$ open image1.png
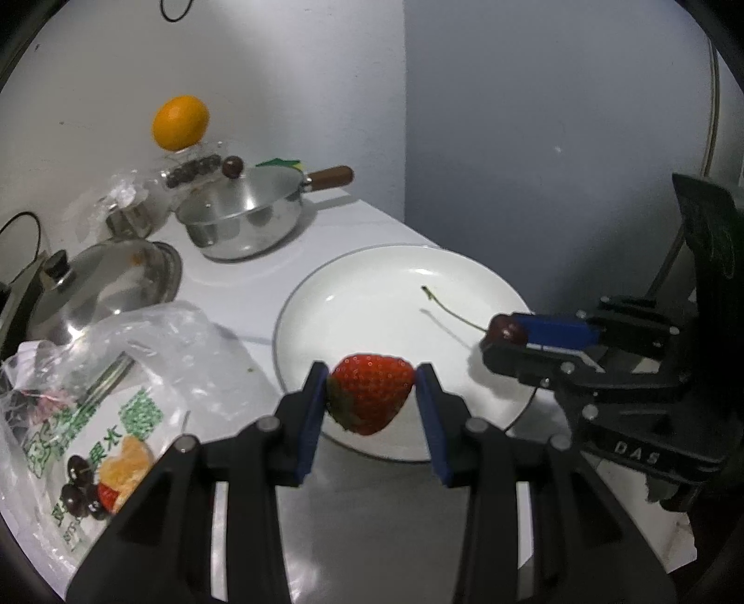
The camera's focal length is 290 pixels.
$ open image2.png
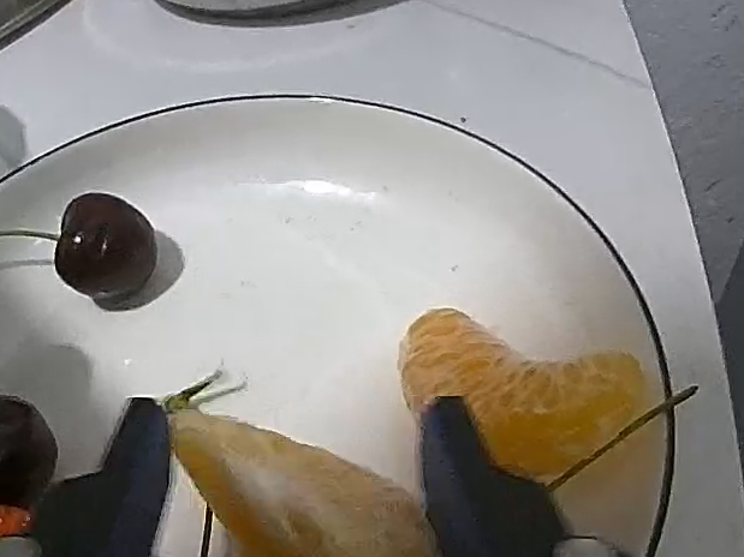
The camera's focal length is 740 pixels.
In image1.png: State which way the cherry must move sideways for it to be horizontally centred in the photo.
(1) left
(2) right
1
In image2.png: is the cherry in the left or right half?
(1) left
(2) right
1
